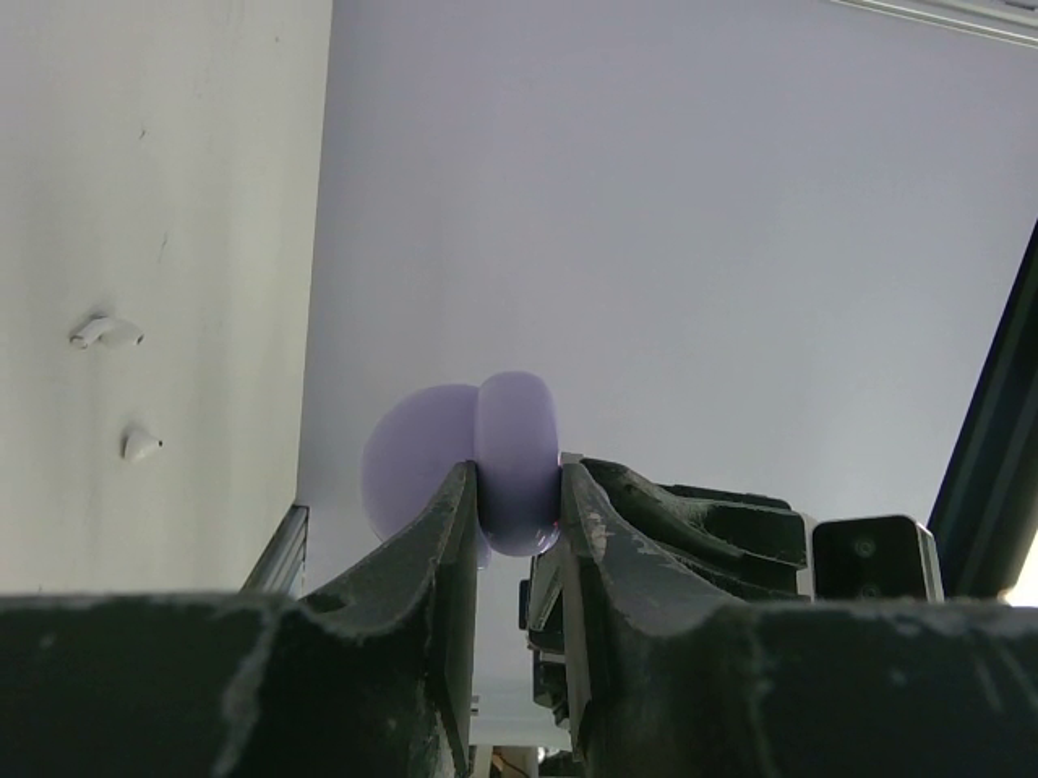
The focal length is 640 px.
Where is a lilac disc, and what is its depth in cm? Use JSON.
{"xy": [516, 433], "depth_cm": 14.0}
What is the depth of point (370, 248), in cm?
75.2
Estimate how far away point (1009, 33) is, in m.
0.749
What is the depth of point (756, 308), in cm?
82.0
